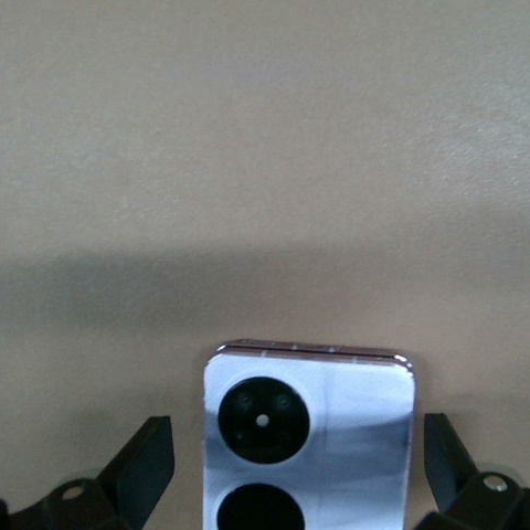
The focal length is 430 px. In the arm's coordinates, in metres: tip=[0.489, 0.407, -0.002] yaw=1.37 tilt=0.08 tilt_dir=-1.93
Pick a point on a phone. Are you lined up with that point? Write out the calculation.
Phone: at (308, 424)
Where the gripper would land: (299, 422)
Error right in the image: about 0.006 m
Error up in the image: about 0.009 m
Image right, in the arm's axes = (cos(yaw), sin(yaw)) = (cos(1.37), sin(1.37)) = (0.199, 0.980)
Image up, in the arm's axes = (-sin(yaw), cos(yaw)) = (-0.980, 0.199)
Move = error right * image right + error up * image up = 0.006 * (0.199, 0.980) + 0.009 * (-0.980, 0.199) = (-0.008, 0.008) m
Goal = tip + move = (0.489, 0.407) + (-0.008, 0.008) = (0.481, 0.415) m
Length of the move = sqrt((-0.008)^2 + 0.008^2) = 0.011 m
Lined up (within 0.02 m)? 0.011 < 0.02, so yes
